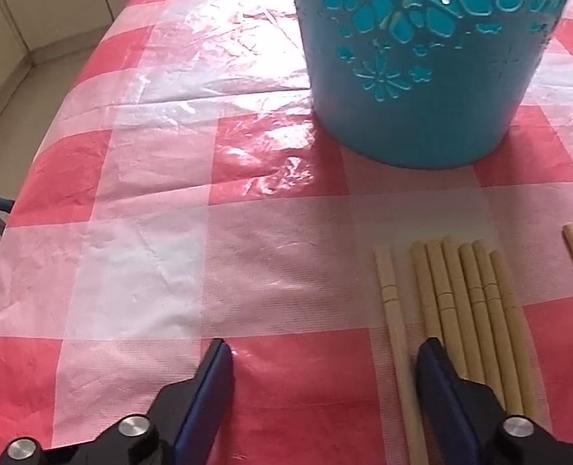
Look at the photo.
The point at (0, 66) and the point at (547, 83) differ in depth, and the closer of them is the point at (547, 83).
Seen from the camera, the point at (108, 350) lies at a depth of 13.2 cm.
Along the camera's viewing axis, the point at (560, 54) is 20.8 cm out.
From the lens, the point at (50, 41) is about 110.0 cm away.
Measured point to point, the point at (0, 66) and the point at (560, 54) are 143.7 cm apart.
